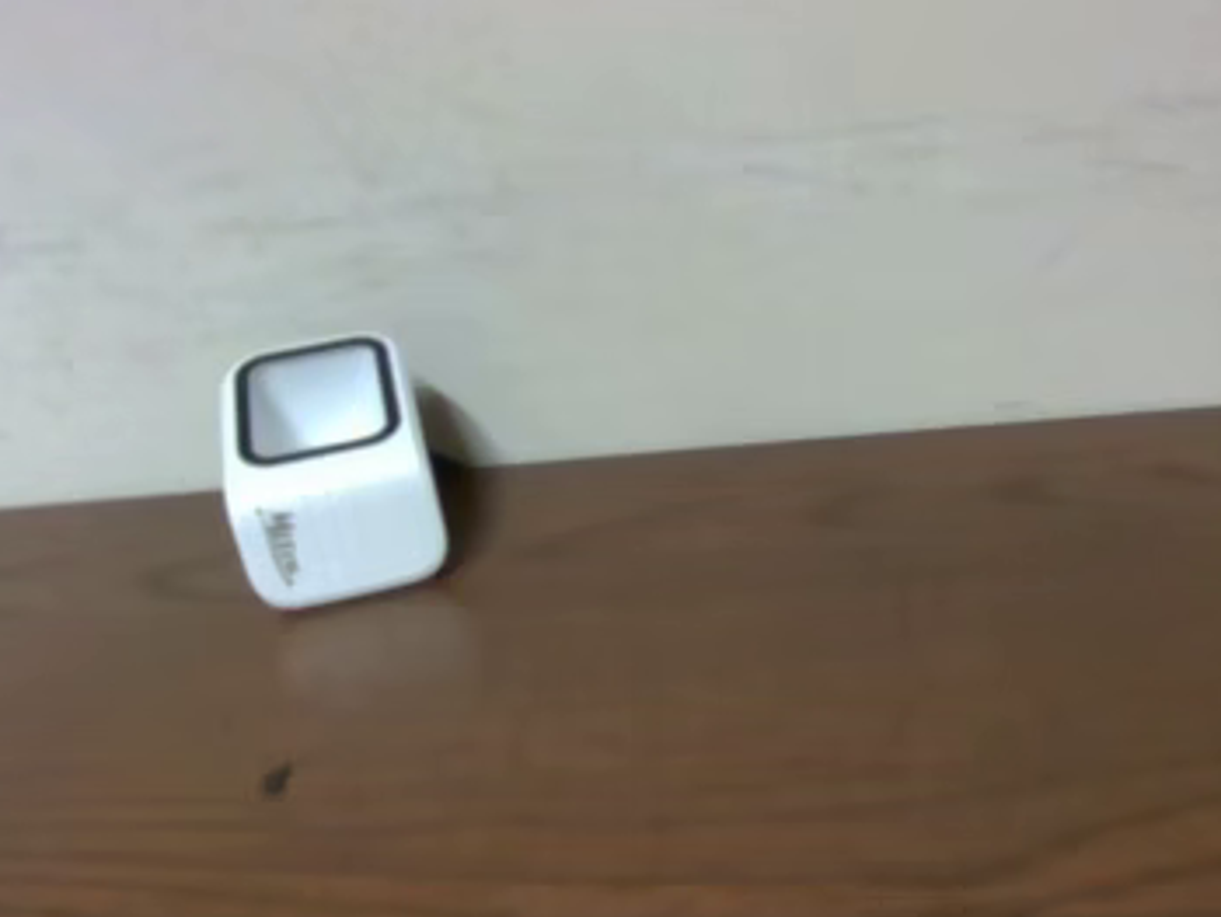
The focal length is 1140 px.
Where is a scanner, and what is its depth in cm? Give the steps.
Pixel: (336, 465)
Edge pixels: (225, 495), (429, 448)
Size in the image = √((429 - 225)² + (495 - 448)²) = 209 px
Actual size ≈ 8.7 cm
Distance from the camera = focal length · actual size / size in the image = 1140 · 8.7 / 209 = 47.5 cm
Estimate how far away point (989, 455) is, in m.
0.561
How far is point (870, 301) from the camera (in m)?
0.566
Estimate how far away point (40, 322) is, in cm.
59.3
